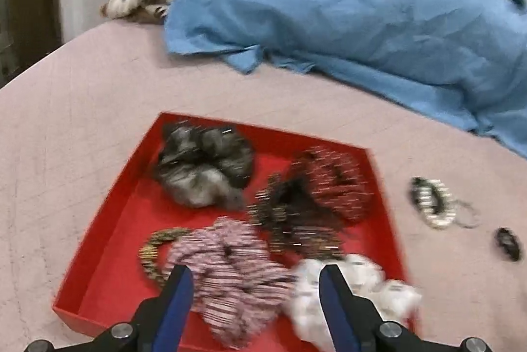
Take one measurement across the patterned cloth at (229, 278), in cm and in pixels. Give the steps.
Physical size ≈ 7.9 cm
Endpoints: (189, 234), (269, 322)
Size in the image = √((269 − 189)² + (322 − 234)²) = 119 px
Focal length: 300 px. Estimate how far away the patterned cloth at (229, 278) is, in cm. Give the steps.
Depth = focal length × physical size ÷ size in the image = 300 × 7.9 ÷ 119 = 19.9 cm
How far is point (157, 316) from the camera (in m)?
0.083
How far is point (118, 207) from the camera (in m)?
0.230
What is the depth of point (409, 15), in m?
0.465
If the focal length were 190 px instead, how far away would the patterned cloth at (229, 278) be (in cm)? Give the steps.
Depth = focal length × physical size ÷ size in the image = 190 × 7.9 ÷ 119 = 12.6 cm
